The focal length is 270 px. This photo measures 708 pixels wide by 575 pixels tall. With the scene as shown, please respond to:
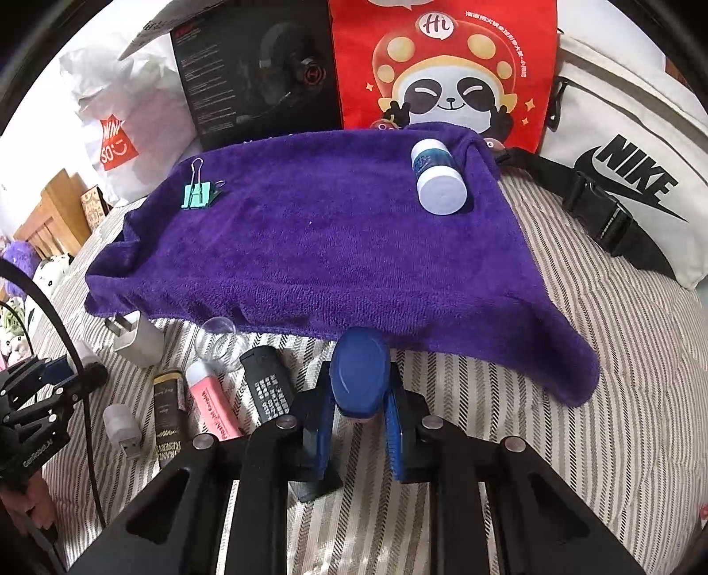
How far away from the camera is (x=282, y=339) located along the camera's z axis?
14.5 cm

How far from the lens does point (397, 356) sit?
0.13m

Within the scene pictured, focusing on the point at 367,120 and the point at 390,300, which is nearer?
the point at 390,300

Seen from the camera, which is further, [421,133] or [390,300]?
[421,133]

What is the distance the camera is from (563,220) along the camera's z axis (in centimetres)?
19.5

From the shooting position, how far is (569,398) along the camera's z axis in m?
0.10

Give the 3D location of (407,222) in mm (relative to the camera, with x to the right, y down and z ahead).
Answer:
(34, -56, 189)

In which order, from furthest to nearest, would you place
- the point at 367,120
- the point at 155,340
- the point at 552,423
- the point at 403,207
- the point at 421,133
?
the point at 367,120, the point at 421,133, the point at 403,207, the point at 155,340, the point at 552,423

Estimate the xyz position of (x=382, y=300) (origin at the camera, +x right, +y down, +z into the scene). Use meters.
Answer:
(0.009, 0.000, 0.110)

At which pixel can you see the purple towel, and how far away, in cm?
[332, 248], 17.8 cm

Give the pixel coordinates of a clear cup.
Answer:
[219, 341]

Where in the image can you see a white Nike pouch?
(629, 177)

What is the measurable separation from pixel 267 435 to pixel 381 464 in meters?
0.06

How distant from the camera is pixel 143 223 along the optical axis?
202 mm

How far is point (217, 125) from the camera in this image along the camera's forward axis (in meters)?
0.27

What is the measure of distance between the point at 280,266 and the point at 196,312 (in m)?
0.06

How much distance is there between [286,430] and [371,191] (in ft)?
0.64

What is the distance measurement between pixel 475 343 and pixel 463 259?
2.61 inches

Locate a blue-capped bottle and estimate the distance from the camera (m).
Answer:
(361,376), 0.097 m

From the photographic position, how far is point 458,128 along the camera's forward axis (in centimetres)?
21.1

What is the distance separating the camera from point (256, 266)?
0.17m
